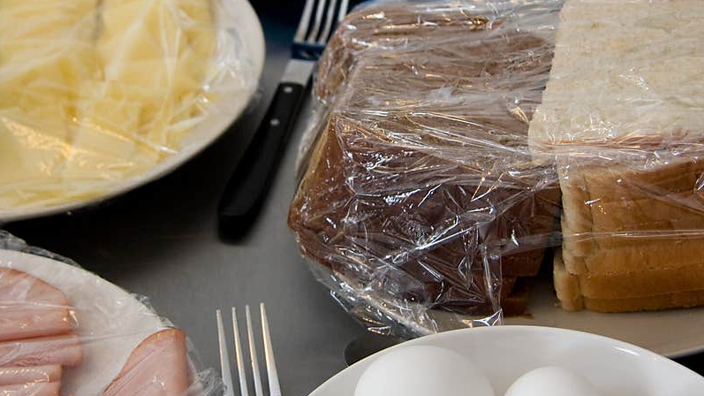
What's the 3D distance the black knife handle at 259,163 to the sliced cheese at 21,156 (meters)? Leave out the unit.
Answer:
0.118
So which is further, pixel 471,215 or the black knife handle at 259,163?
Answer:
black knife handle at 259,163
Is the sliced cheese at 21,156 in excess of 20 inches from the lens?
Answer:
yes
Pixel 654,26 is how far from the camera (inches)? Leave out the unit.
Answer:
22.8
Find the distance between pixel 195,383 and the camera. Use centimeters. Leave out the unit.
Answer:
53.2
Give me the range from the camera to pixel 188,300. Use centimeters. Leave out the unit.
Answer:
62.4
